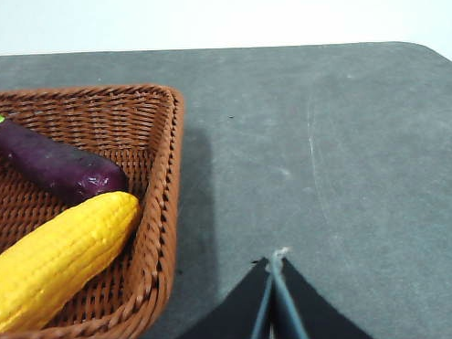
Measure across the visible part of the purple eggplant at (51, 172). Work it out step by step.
Physical span ≈ 3.8 cm
Edges: (45, 189), (64, 143)
Apparent span = √((64 - 45)² + (189 - 143)²) = 50 px
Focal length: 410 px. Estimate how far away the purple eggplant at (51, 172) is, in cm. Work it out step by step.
Depth = focal length × physical span / apparent span = 410 × 3.8 / 50 = 31.2 cm
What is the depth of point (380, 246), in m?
0.310
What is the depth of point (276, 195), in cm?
36.1
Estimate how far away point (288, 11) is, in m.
0.693
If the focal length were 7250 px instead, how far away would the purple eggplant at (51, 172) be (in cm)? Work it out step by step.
Depth = focal length × physical span / apparent span = 7250 × 3.8 / 50 = 551.0 cm
